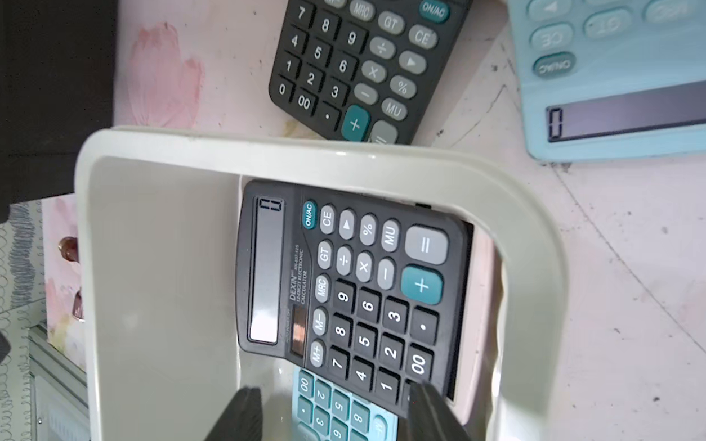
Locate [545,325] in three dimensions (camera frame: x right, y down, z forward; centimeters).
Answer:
(4.7, 2.4, 9.9)

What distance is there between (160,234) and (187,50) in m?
0.186

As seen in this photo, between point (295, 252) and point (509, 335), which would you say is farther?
point (295, 252)

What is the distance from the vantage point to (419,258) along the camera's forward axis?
0.701ft

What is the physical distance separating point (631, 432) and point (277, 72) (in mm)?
301

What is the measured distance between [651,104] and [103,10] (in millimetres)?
437

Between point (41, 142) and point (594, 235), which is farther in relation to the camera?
point (41, 142)

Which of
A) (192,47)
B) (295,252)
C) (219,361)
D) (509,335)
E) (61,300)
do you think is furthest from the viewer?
(61,300)

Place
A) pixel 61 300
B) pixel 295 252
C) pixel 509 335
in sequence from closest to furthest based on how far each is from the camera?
1. pixel 509 335
2. pixel 295 252
3. pixel 61 300

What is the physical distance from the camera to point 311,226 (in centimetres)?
24.4

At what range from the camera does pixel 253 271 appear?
0.266 m

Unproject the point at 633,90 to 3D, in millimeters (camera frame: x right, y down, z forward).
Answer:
(132, -58, 184)

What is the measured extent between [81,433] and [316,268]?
52.4cm

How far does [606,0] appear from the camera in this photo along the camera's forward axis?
0.527ft

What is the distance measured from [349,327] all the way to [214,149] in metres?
0.143

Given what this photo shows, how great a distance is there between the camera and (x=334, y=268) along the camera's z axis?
0.792ft

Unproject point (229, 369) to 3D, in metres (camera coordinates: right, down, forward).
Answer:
(-0.097, 0.108, 0.300)

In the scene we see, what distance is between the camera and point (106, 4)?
34.2 cm

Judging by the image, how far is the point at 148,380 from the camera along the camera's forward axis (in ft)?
0.780

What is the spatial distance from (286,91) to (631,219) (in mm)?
222

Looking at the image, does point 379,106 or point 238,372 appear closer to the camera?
point 379,106

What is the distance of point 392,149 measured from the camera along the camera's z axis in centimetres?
10.9

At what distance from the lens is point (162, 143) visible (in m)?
0.150
